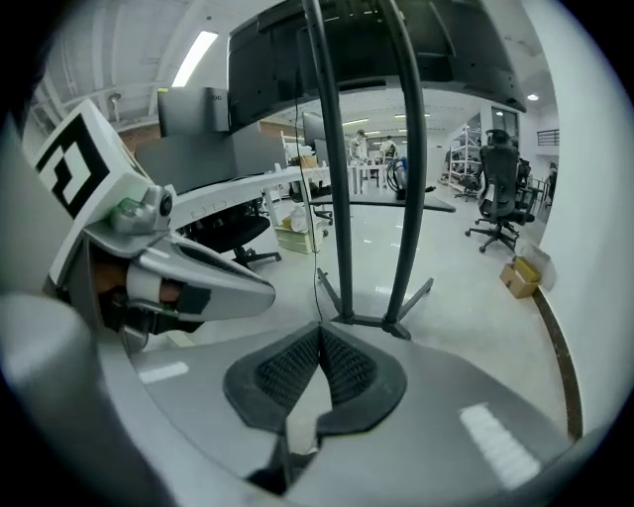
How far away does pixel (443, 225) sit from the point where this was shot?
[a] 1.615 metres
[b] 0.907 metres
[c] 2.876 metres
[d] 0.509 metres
[a]

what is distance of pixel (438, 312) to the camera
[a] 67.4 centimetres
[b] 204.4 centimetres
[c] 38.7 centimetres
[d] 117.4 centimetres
[a]

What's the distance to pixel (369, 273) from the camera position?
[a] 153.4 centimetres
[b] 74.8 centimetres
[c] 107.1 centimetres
[c]

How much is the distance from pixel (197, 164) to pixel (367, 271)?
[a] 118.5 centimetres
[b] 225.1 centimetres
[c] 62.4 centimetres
[a]

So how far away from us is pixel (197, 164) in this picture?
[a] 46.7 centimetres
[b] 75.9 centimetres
[a]

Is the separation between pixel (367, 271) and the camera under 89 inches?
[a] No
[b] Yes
[b]

